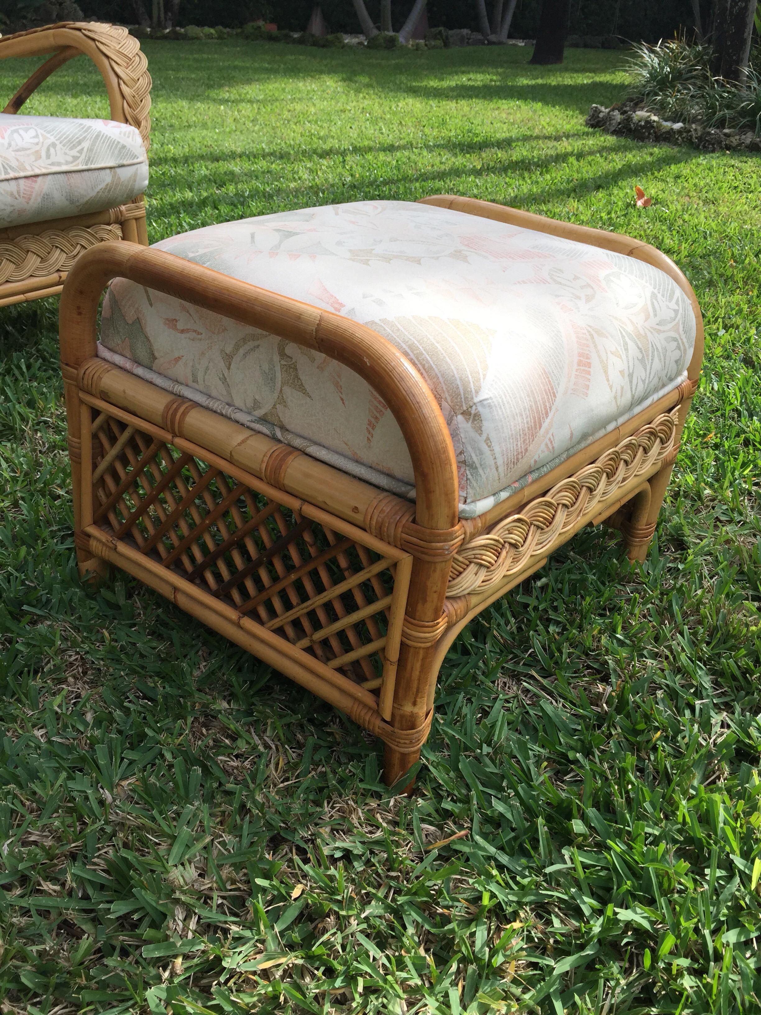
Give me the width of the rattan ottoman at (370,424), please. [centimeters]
Around 64.2 centimeters

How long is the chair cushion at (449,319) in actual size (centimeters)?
Around 66.8 centimeters

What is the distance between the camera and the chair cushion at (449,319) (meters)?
Around 1.248 meters

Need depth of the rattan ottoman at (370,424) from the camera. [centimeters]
Around 123.8 centimeters

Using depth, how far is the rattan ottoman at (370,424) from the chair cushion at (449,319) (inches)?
Around 5.6 inches

